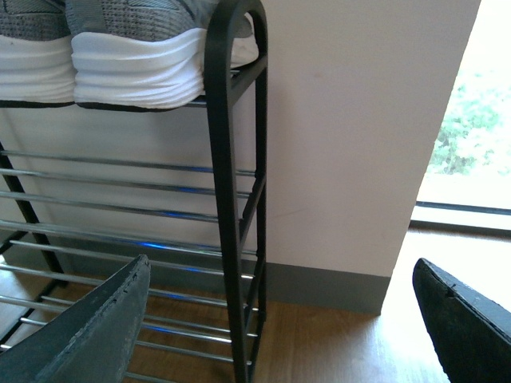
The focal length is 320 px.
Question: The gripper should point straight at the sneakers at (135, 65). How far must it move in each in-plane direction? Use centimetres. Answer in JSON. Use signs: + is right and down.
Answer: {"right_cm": -8.8, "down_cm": -3.9}

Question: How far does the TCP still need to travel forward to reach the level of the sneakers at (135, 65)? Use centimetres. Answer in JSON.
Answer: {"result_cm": 15.0}

